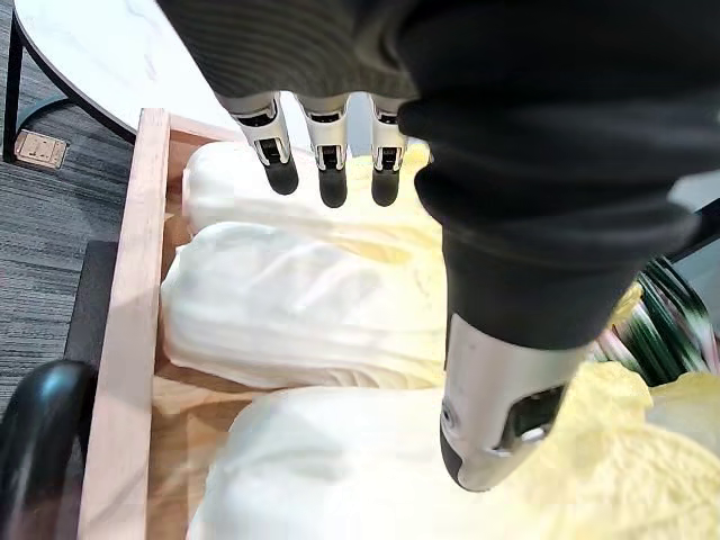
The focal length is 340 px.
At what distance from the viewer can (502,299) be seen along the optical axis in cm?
6.0

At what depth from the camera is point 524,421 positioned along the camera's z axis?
0.239ft

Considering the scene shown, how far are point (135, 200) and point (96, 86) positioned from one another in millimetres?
559

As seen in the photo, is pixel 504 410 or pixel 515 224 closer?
pixel 515 224

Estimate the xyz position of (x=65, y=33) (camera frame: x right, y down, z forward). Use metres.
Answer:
(-0.498, -0.406, 0.550)

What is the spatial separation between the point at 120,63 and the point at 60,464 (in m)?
0.75

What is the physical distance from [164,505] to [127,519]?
0.03 metres

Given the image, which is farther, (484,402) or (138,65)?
(138,65)

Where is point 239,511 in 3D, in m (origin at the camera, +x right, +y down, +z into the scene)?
(-0.043, 0.075, 0.112)

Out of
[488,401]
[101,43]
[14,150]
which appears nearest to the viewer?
[488,401]

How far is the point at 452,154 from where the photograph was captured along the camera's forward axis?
0.05 metres

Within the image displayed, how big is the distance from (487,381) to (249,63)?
3.27 inches

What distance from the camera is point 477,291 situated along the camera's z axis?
0.06 metres

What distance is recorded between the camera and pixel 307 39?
6.1 centimetres

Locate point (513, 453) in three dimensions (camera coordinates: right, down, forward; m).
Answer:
(0.033, 0.040, 0.078)

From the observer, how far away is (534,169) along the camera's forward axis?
0.05m

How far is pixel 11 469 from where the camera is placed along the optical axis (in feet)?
0.32

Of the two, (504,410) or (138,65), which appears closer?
(504,410)

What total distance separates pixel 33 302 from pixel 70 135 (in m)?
0.49

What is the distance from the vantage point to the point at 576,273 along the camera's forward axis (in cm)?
5.5

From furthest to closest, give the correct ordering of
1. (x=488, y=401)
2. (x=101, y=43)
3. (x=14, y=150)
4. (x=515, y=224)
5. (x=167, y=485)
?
(x=14, y=150) > (x=101, y=43) > (x=167, y=485) > (x=488, y=401) > (x=515, y=224)

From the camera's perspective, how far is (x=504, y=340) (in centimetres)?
6.3

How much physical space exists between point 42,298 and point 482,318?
93.8 centimetres
